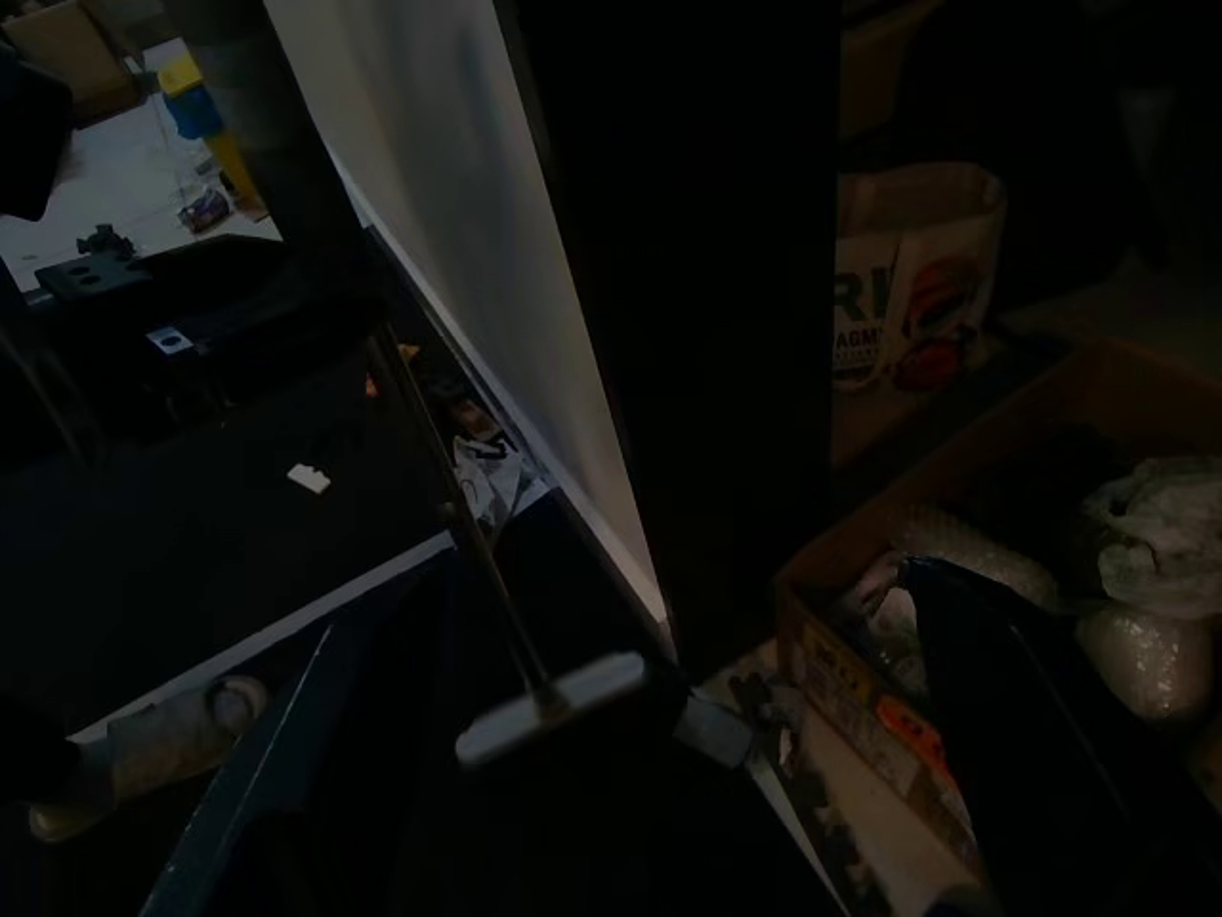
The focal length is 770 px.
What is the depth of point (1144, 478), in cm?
66.7
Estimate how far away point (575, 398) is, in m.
0.640
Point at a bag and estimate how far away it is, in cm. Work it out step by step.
Pixel: (919, 230)
Edges: (914, 391), (921, 165)
Span in pixels = sqrt((921 - 914)^2 + (391 - 165)^2) = 226 px
Actual span ≈ 25.9 cm
Distance = focal length * actual span / span in pixels = 770 * 25.9 / 226 = 88.2 cm
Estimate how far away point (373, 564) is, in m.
1.001
